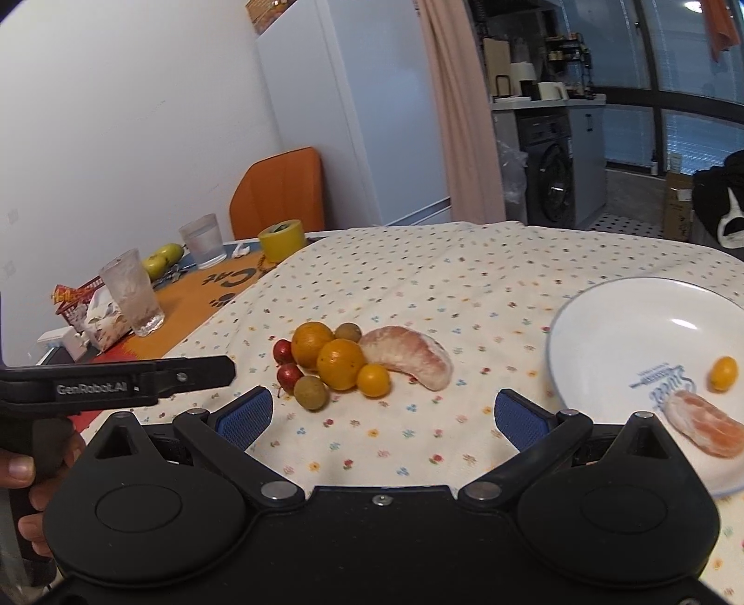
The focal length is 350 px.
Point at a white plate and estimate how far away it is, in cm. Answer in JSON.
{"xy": [605, 326], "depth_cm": 23.5}
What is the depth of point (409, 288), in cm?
37.6
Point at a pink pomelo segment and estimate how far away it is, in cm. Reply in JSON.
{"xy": [409, 355], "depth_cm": 27.0}
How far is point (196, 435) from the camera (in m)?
0.073
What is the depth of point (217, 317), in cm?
42.8
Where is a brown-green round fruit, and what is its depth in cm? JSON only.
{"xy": [310, 392], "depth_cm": 25.2}
